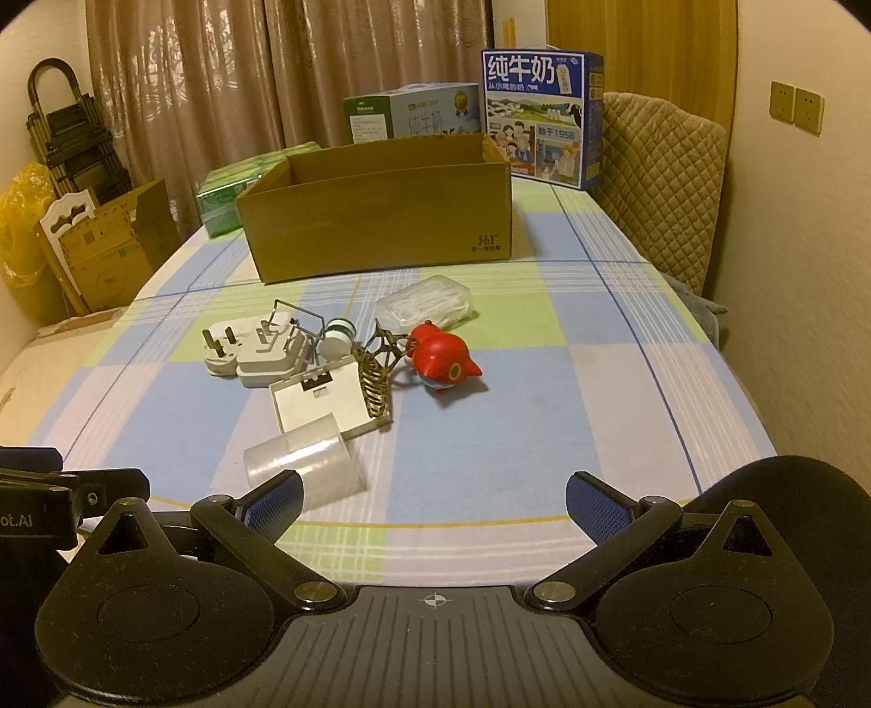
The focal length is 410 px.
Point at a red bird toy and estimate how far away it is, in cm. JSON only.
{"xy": [442, 362], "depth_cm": 30.9}
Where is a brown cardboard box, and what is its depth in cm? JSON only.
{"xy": [430, 200], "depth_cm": 44.1}
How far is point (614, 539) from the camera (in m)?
0.069
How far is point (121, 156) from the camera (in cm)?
138.7
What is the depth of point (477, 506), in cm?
25.7
